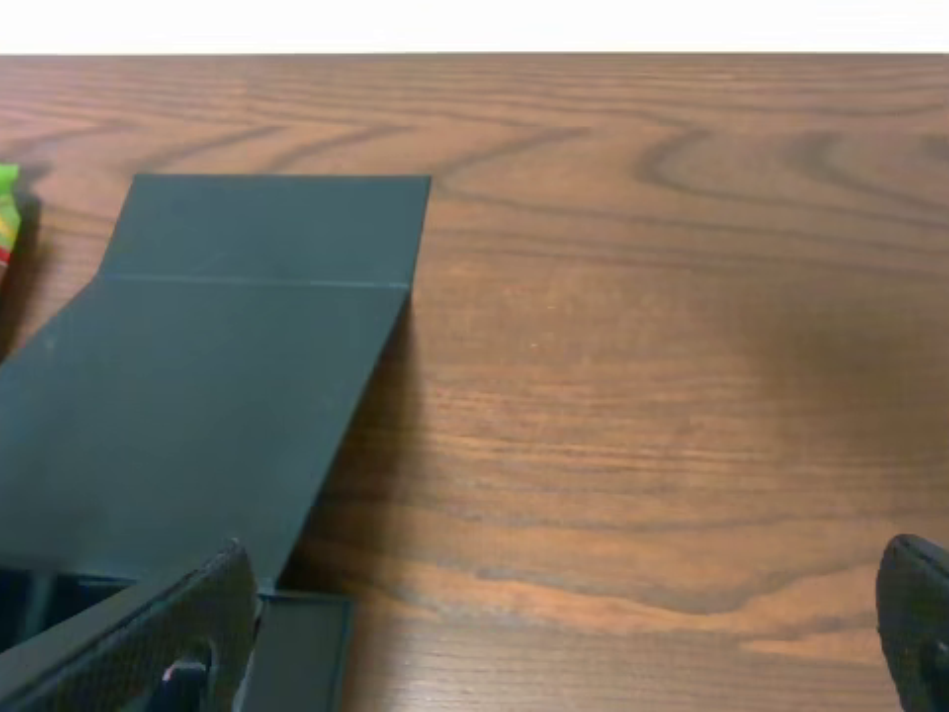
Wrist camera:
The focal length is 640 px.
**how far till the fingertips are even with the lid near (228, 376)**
21.1 centimeters

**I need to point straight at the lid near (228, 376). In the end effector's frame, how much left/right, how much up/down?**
Left by 16.6 centimeters; down by 7.2 centimeters

